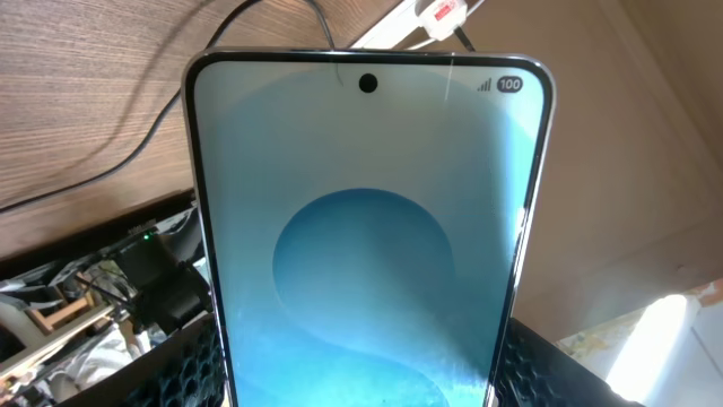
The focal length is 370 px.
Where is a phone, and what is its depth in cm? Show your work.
Position in the image: (367, 152)
Edge pixels: (203, 227), (526, 233)
Size in the image = sqrt((526 - 203)**2 + (233 - 227)**2) = 323 px
Actual size ~ 6.9 cm
Depth = focal length * actual size / size in the image = 370 * 6.9 / 323 = 7.9 cm
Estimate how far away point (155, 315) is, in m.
0.45
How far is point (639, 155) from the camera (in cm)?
73.3
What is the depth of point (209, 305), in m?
0.47
